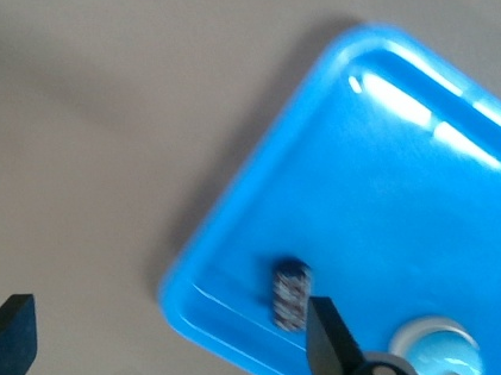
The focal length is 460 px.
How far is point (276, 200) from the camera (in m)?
0.344
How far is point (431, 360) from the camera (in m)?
0.353
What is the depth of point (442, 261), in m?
0.358
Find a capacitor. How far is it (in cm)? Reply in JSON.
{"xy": [290, 293], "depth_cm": 33.6}
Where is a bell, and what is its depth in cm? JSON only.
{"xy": [434, 350], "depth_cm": 35.4}
